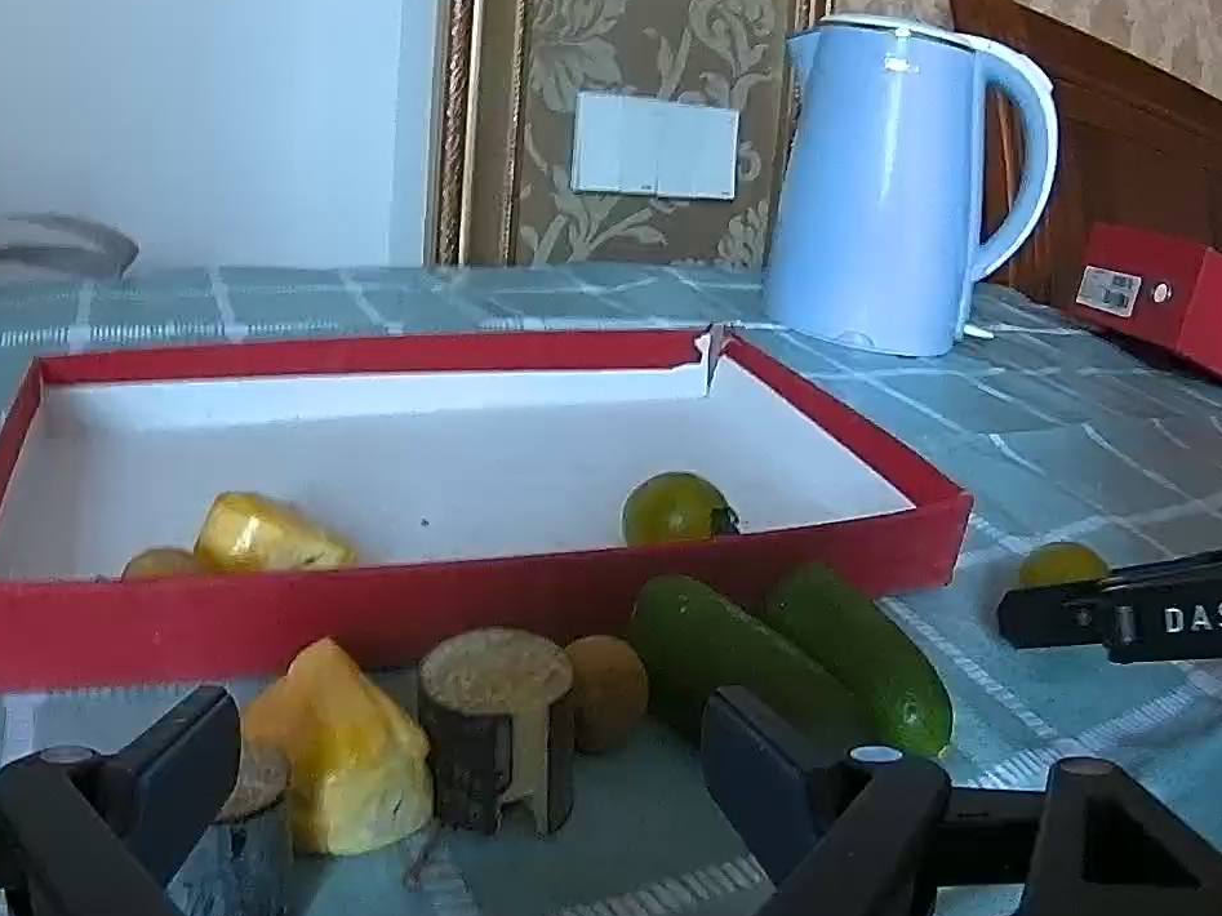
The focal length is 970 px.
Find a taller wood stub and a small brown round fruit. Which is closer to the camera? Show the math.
Taller wood stub: pixel (500, 729), depth ≈ 18.7 cm
Small brown round fruit: pixel (608, 711), depth ≈ 21.9 cm
Compare the depths: 18.7 < 21.9
Closer: taller wood stub
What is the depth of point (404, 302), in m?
0.620
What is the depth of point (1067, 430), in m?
0.493
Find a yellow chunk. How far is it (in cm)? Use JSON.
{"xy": [346, 750], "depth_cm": 18.4}
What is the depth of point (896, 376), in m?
0.562
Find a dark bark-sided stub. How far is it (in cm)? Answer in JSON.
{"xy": [238, 858], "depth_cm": 15.4}
